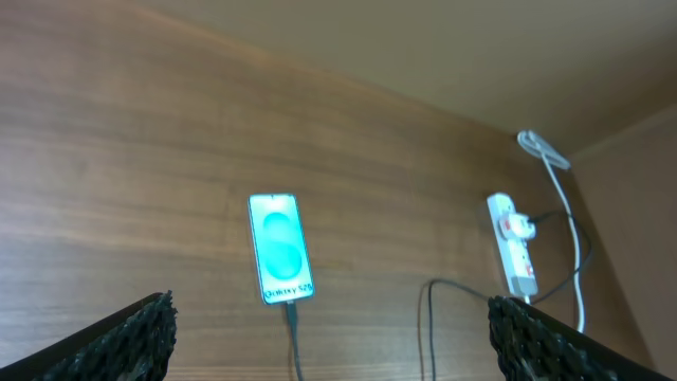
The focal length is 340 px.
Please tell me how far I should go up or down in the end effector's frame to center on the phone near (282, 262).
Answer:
20.6cm down
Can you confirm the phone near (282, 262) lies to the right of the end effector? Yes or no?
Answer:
no
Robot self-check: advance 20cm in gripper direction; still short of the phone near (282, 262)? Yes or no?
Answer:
yes
